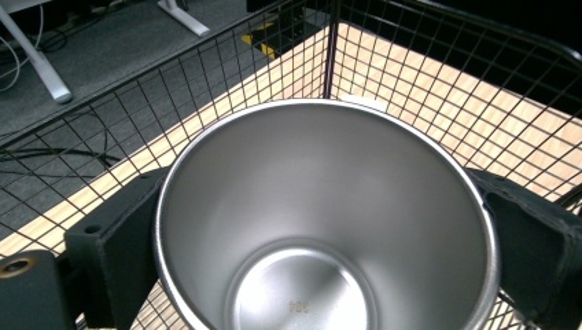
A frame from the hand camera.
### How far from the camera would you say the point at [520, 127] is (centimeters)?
approx. 34.3 centimeters

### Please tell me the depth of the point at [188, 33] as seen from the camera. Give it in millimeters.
approx. 1637 millimeters

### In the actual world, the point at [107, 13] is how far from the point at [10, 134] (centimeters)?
approx. 98.4 centimeters

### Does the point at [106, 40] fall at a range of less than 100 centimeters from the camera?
no

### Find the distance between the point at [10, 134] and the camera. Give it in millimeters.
approx. 1217 millimeters

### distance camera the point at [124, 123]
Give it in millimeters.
approx. 1212 millimeters

